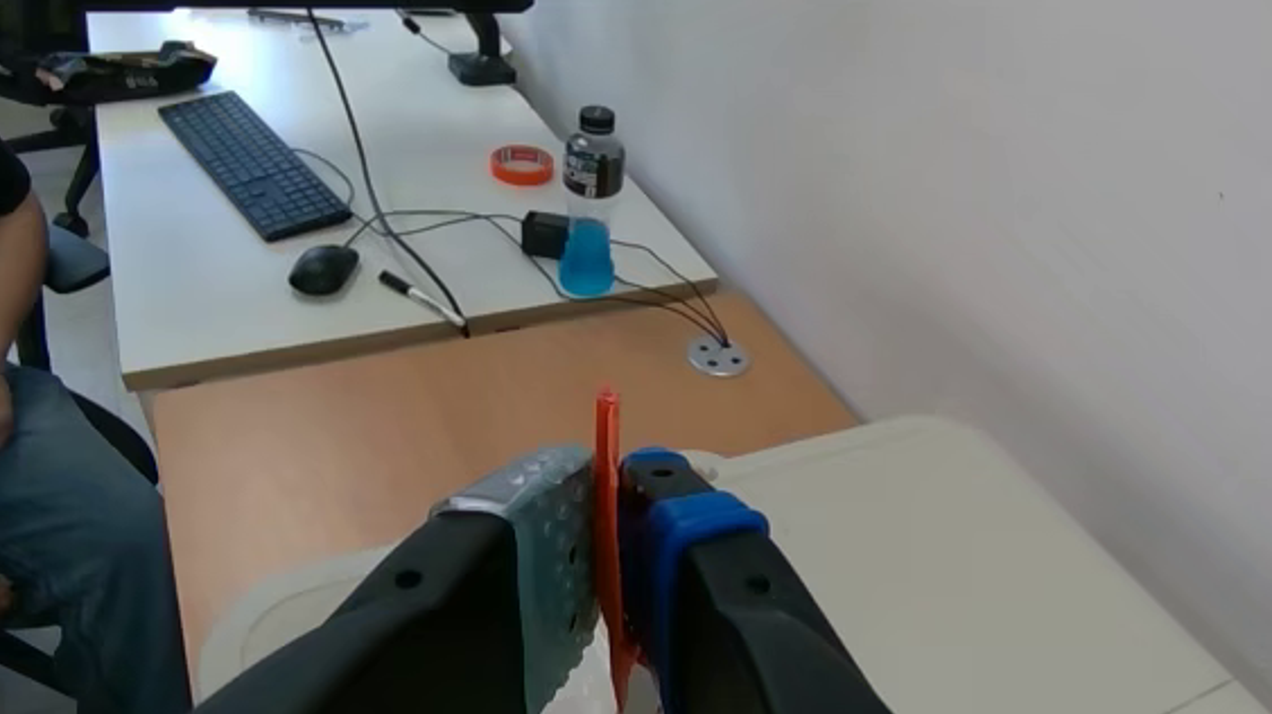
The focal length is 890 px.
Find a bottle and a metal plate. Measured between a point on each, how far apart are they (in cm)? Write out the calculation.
Bottle: at (595, 170), depth ≈ 99.7 cm
Metal plate: at (719, 362), depth ≈ 106.0 cm
Gap across the image ≈ 25.4 cm
Depth gap = 106.0 - 99.7 = 6.3 cm
Distance = √(gap across the image² + depth gap²) = √(25.4² + 6.3²) = 26.2 cm
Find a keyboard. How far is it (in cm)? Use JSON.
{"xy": [242, 154], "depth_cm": 121.9}
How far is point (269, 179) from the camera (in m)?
1.180
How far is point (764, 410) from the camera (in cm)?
100.9
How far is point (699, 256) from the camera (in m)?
1.214
